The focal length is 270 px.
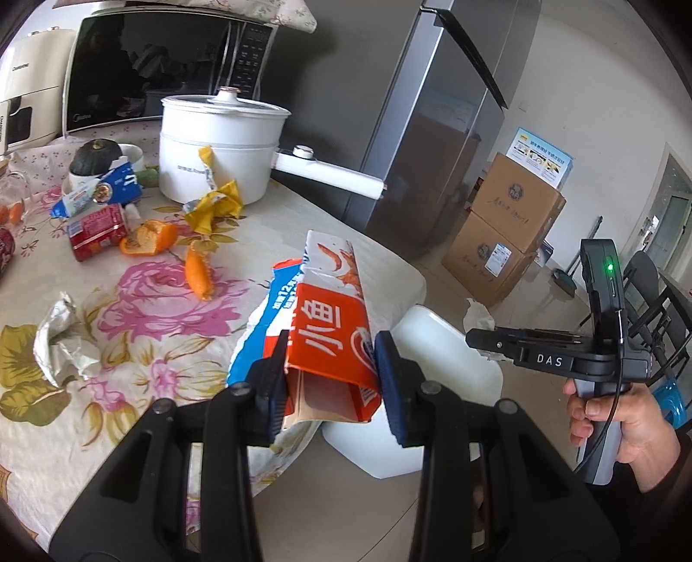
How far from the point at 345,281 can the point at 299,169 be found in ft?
1.13

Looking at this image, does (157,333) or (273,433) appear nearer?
(273,433)

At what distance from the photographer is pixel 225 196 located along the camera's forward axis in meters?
0.35

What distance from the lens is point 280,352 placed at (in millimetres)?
97

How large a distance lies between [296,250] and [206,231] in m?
0.14

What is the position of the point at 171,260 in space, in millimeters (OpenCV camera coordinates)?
(-205, -14, 290)

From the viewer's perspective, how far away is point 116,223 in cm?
24.2

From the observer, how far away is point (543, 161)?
2.371ft

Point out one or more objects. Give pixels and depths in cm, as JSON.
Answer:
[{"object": "white bin", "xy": [437, 346], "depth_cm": 45.1}]

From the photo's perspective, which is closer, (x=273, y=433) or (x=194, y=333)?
(x=273, y=433)

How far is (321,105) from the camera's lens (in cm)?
59.9

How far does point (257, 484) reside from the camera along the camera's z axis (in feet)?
0.78

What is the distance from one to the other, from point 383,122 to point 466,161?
1.729 ft

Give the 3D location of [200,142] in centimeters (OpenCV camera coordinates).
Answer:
(-19.3, -18.5, 31.4)

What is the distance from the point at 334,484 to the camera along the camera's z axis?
14.98 inches

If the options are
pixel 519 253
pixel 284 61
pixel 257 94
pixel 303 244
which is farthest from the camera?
pixel 519 253

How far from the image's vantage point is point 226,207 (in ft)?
1.25

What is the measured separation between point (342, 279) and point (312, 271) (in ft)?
0.06
